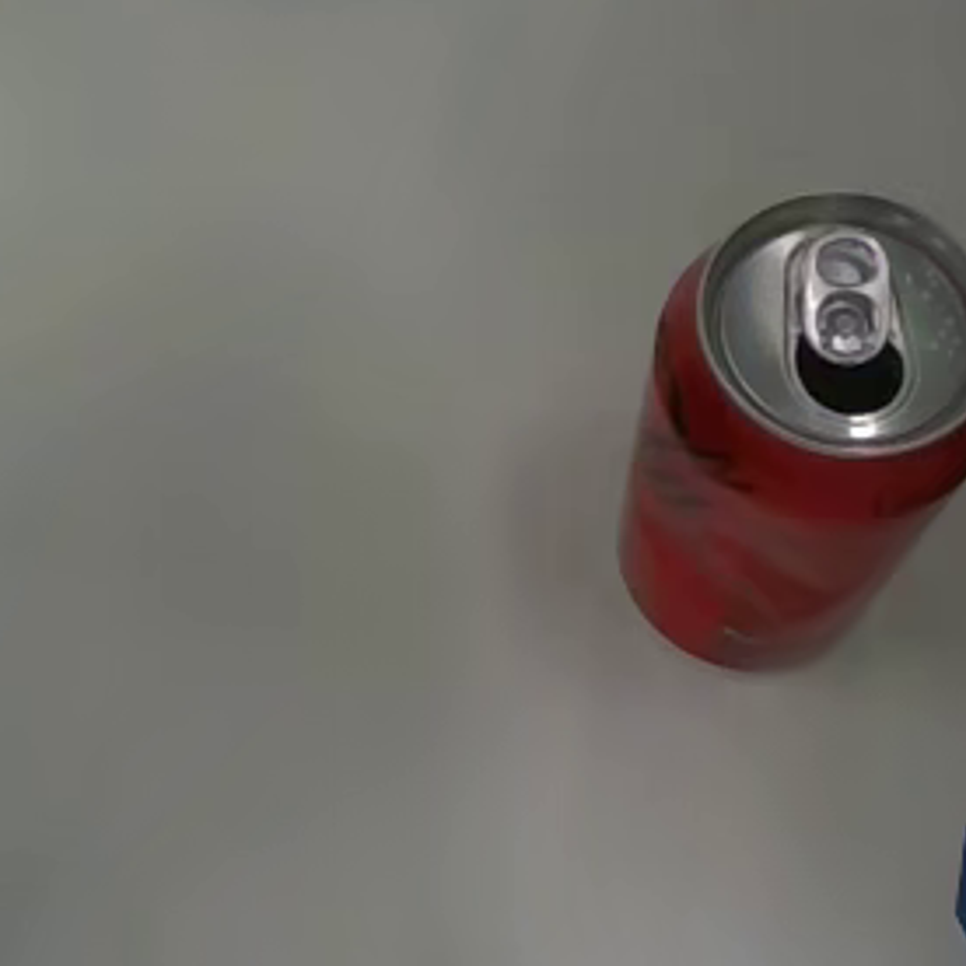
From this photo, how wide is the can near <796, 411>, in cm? Around 6.2 cm, I'd say.
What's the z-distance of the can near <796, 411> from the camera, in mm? Looks like 244 mm.
